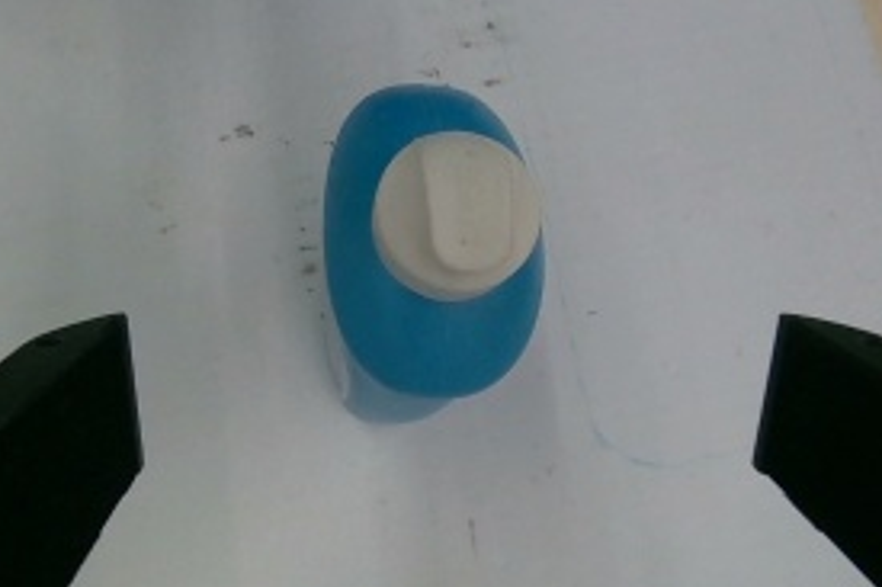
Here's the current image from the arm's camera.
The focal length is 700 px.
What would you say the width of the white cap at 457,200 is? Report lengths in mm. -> Just about 31 millimeters.
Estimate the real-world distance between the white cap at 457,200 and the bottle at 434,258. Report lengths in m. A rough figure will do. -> Estimated: 0.01 meters.
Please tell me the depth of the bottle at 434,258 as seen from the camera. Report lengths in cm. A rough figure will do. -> About 13 centimeters from the camera.
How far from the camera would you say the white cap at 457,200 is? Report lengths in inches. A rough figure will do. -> I'd estimate 5 inches.
